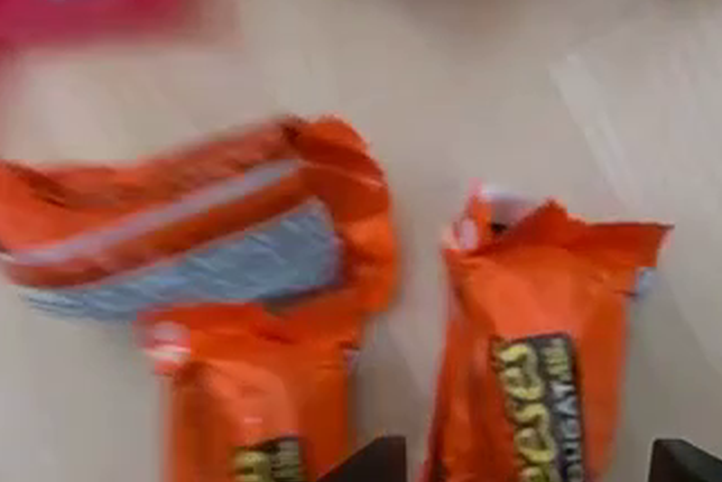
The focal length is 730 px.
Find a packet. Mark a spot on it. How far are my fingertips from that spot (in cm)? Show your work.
Where the fingertips would meet: pixel (532, 456), depth ≈ 10.9 cm
Packet: pixel (545, 274), depth ≈ 11.0 cm
Ahead = object depth - fingertip depth = 11.0 - 10.9 = 0.1 cm
Right of the fingertips ≈ 0.2 cm
Down from the fingertips ≈ -2.7 cm
Straight-line distance = √(ahead² + right² + down²) = √(0.1² + 0.2² + (-2.7)²) = 2.7 cm
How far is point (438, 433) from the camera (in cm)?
12.1
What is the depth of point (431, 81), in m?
0.134
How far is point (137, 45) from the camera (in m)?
0.144
